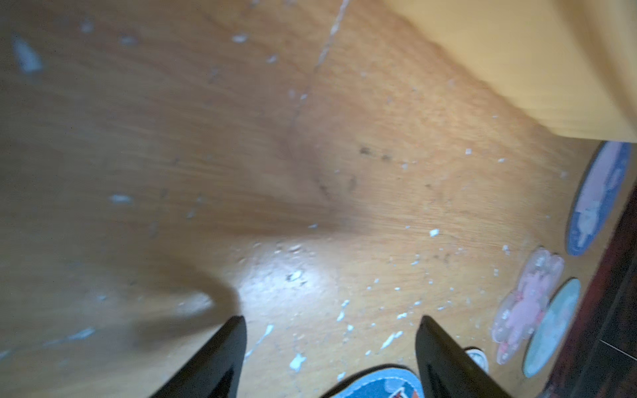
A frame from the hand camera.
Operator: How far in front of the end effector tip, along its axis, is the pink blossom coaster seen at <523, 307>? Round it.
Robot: Along the gripper's pointing direction, the pink blossom coaster seen at <523, 307> lies ahead of the fingertips by 13 centimetres.
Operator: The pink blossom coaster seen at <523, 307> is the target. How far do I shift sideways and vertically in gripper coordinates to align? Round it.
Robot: The in-plane displacement from the gripper axis to the pink blossom coaster seen at <523, 307> amounts to 26 centimetres right and 16 centimetres down.
